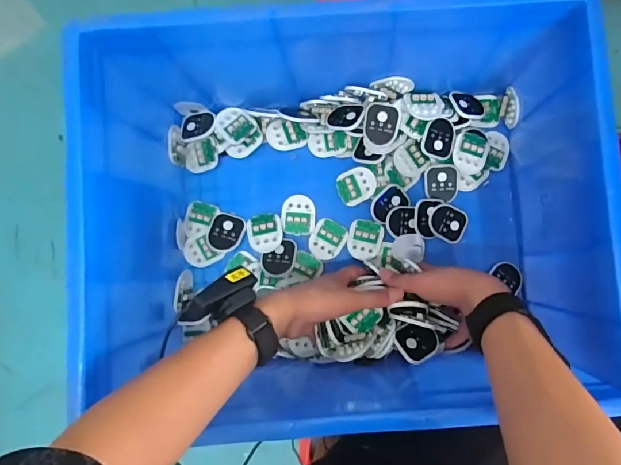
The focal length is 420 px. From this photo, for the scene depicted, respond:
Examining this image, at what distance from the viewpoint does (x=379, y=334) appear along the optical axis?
0.51m

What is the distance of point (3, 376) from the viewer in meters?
1.32

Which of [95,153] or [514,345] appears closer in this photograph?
[514,345]

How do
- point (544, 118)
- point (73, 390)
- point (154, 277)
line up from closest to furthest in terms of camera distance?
1. point (73, 390)
2. point (544, 118)
3. point (154, 277)

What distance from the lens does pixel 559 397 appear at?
274 mm

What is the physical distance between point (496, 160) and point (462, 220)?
0.341ft

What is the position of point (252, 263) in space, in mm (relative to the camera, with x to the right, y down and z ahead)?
(-81, 44, 623)

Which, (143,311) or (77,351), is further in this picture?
(143,311)

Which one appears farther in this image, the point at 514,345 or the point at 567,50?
the point at 567,50

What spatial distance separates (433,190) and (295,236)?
0.705 ft

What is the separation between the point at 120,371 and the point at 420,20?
1.606ft

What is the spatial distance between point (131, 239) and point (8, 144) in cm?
104.2

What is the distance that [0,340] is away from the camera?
130.6cm

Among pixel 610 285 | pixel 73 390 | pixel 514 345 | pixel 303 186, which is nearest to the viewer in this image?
pixel 514 345

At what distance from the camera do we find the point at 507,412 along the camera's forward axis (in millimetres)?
311

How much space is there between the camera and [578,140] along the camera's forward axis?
0.41 meters

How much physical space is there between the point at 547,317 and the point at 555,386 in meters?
0.26

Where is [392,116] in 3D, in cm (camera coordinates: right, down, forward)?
(11.3, -15.9, 55.3)

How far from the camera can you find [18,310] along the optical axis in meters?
1.32

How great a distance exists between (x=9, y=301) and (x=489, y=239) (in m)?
1.34

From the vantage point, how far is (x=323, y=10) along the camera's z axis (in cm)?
41.8

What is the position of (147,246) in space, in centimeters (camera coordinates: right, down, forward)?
(-19.9, 1.7, 54.6)

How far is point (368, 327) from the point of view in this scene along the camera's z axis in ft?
1.69
